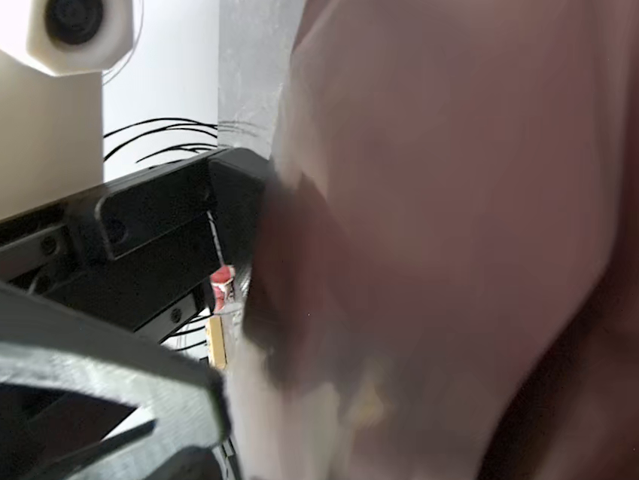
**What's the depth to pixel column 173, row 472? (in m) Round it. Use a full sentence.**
Pixel column 173, row 472 lies at roughly 0.10 m from the camera.

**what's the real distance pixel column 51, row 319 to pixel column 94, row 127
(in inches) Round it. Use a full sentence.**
From pixel column 51, row 319 to pixel column 94, row 127 it is 3 in.

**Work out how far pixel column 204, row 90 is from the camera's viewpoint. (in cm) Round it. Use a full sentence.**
Seen from the camera, pixel column 204, row 90 lies at a depth of 75 cm.

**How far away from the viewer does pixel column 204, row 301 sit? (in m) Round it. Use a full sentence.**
The range from the camera to pixel column 204, row 301 is 0.24 m.

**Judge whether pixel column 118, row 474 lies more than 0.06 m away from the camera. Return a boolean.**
True

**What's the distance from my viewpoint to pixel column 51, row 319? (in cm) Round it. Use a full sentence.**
Pixel column 51, row 319 lies at roughly 13 cm from the camera.

